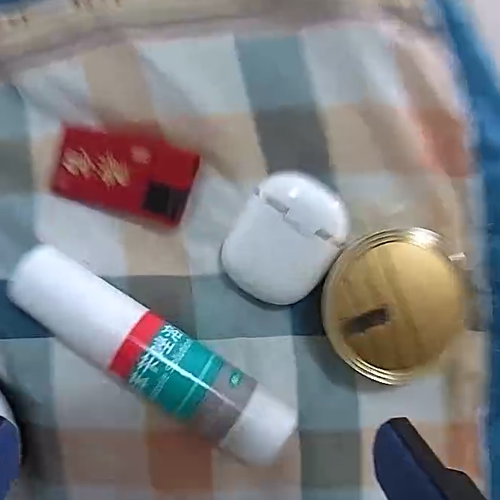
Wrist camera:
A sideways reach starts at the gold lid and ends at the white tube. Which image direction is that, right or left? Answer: Left
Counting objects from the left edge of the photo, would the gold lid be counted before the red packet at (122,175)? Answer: No
